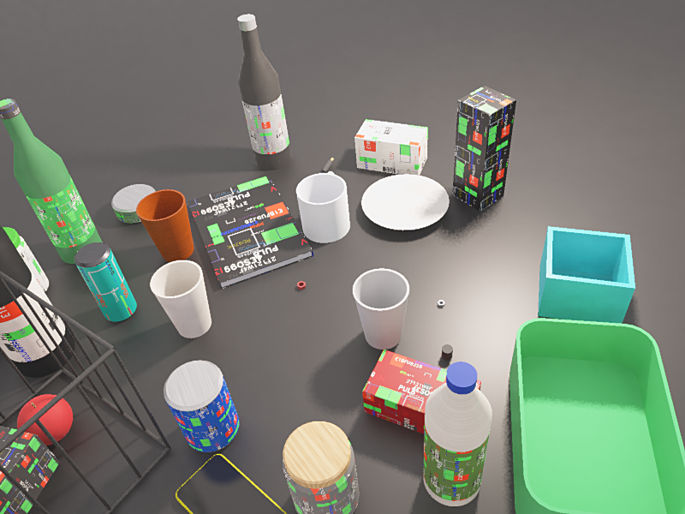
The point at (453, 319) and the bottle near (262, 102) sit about 21.4 inches from each other.
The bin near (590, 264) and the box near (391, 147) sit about 16.6 inches from each other.
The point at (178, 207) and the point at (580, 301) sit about 26.5 inches from each other.
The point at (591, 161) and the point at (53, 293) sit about 40.2 inches from each other.
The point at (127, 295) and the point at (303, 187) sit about 13.7 inches from each other.
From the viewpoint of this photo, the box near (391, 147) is 45.7 inches away.
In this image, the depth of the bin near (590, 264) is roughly 37.7 inches.
